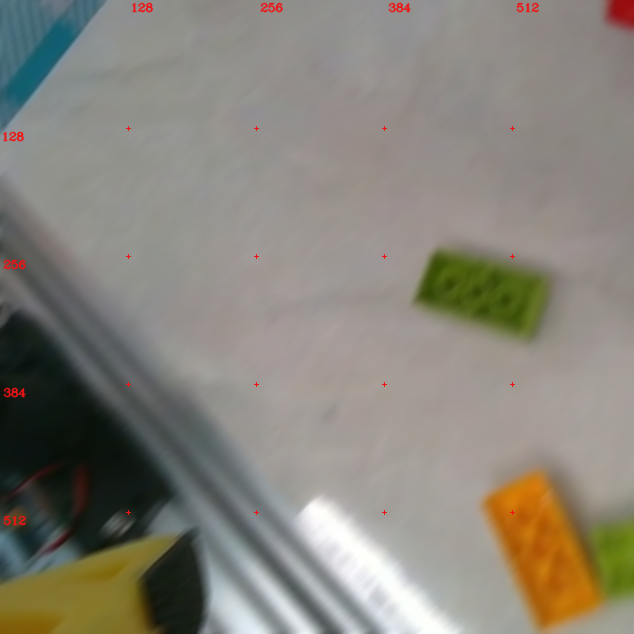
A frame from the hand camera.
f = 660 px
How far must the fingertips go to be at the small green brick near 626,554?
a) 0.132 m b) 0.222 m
b) 0.222 m

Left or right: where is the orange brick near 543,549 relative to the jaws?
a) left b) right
b) right

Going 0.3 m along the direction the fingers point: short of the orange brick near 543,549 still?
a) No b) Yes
a) No

